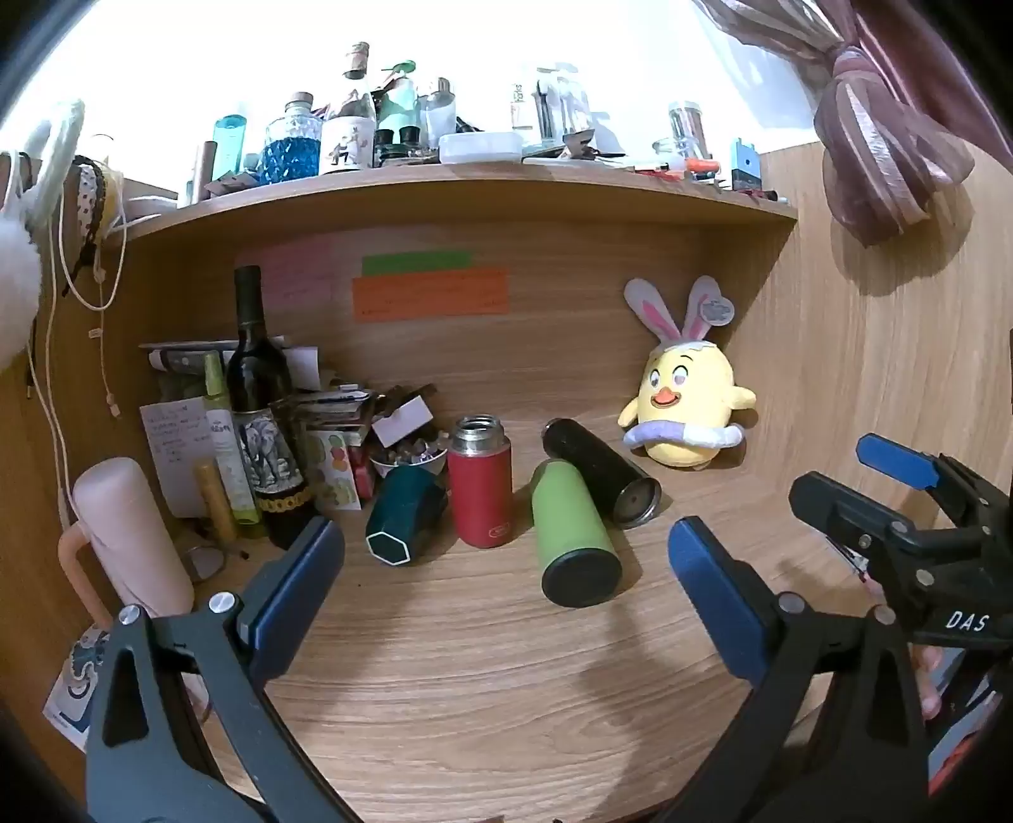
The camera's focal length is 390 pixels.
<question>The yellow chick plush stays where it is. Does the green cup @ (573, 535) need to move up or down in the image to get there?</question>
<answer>up</answer>
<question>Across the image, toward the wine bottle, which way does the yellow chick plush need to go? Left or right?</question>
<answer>left</answer>
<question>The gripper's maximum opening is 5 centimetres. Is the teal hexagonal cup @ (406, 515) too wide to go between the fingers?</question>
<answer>yep</answer>
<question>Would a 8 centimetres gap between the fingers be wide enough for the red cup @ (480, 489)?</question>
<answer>yep</answer>
